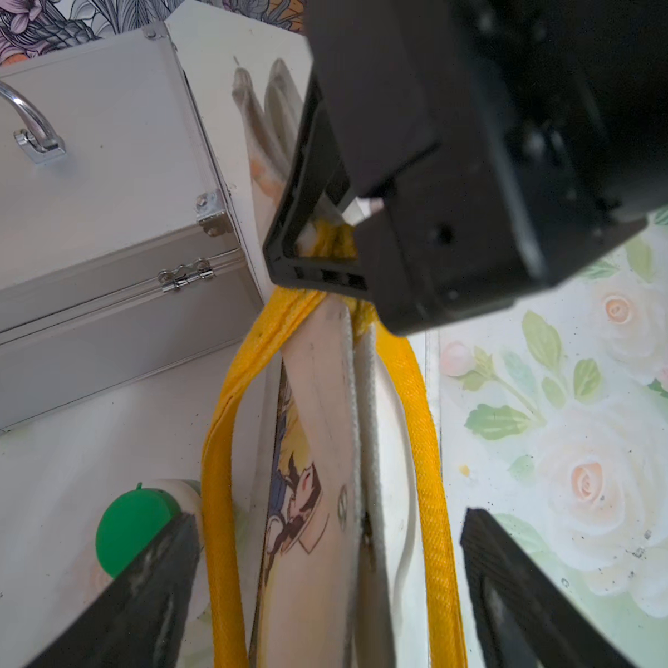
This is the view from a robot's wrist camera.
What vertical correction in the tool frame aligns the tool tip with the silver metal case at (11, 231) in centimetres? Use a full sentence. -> The gripper-frame vertical offset from the gripper line to the silver metal case at (11, 231) comes out to 4 cm up.
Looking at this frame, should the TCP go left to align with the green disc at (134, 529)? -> Yes
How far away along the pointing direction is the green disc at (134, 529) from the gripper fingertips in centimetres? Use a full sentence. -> For the fingertips to be even with the green disc at (134, 529), the arm must advance 7 cm.
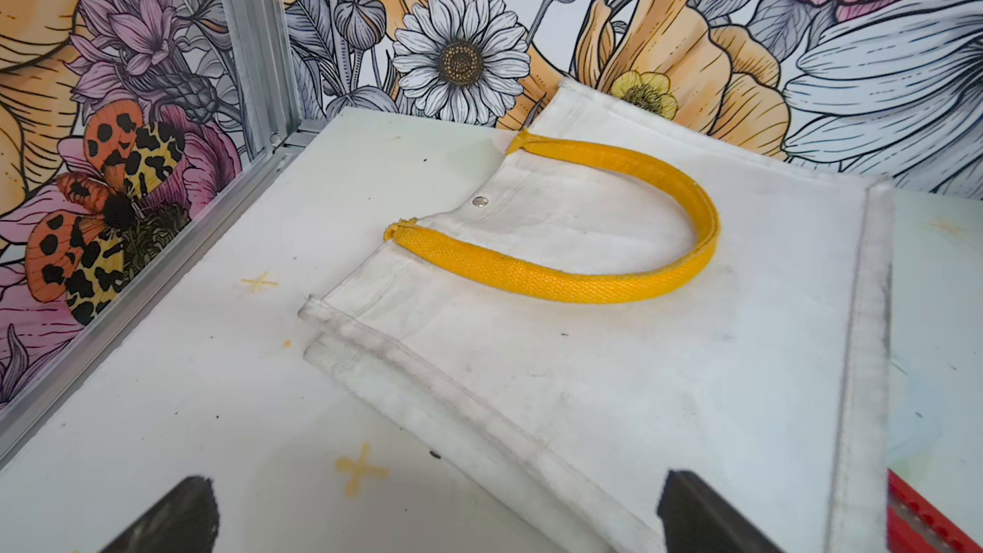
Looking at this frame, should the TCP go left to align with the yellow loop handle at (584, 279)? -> No
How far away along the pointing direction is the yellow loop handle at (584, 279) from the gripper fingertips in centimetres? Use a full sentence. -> For the fingertips to be even with the yellow loop handle at (584, 279), the arm must advance 13 cm.
